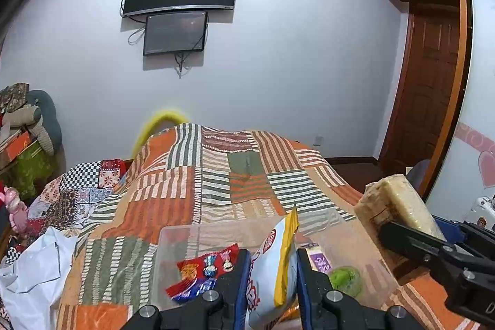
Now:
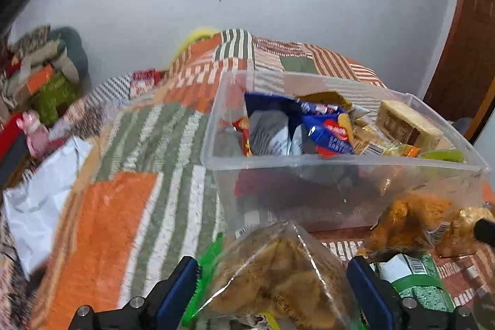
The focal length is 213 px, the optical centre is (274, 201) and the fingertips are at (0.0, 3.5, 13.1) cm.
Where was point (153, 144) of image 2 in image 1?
[120, 281]
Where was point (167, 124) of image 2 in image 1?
[128, 261]
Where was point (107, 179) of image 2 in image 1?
[92, 303]
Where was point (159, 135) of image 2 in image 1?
[123, 273]
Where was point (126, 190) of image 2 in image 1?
[108, 317]
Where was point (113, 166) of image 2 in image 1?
[94, 293]
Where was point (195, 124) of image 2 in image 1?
[149, 262]
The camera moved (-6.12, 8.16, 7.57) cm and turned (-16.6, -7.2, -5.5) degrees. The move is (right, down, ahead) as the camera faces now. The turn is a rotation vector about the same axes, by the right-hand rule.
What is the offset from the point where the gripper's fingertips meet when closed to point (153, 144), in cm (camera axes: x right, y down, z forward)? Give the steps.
Match in image 1: (120, 281)
Lens distortion: too large to triangulate
Depth by eye ≈ 20.0 cm
Right of the camera ≈ -13.2 cm
Down from the camera ≈ -6.2 cm
From the fingertips = (right, down, depth) - fingertips = (-13.2, -6.2, 20.0) - (0.0, 3.5, 13.1) = (-13.2, -9.7, 6.9) cm
Is that point where the fingertips would close? no
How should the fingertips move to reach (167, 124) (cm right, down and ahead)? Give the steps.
Match in image 1: (128, 261)
Lens distortion: too large to triangulate
Depth by eye ≈ 21.8 cm
Right of the camera ≈ -12.7 cm
Down from the camera ≈ -9.1 cm
From the fingertips = (right, down, depth) - fingertips = (-12.7, -9.1, 21.8) - (0.0, 3.5, 13.1) = (-12.7, -12.6, 8.7) cm
Is that point where the fingertips would close? no
